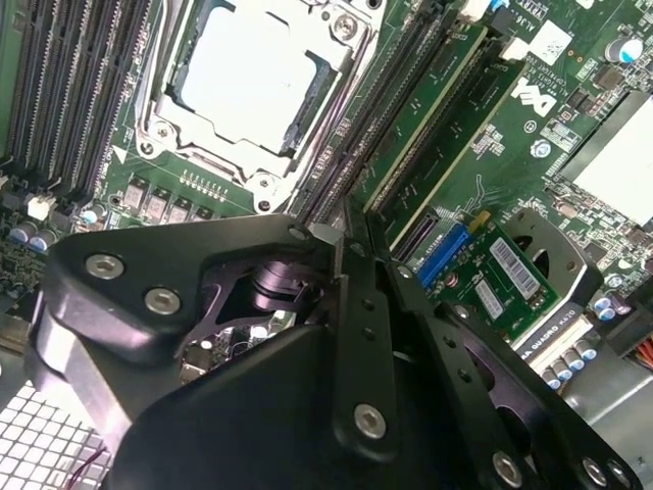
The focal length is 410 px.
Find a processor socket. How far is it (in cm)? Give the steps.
Location: (259, 74)
Edges: (173, 38), (333, 115)
Apparent size = sqrt((333 - 173)^2 + (115 - 38)^2) = 178 px
Real size ≈ 6.7 cm
Distance from the camera = focal length * real size / apparent size = 410 * 6.7 / 178 = 15.4 cm
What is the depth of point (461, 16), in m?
0.137
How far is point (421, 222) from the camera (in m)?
0.182
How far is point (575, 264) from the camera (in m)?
0.130
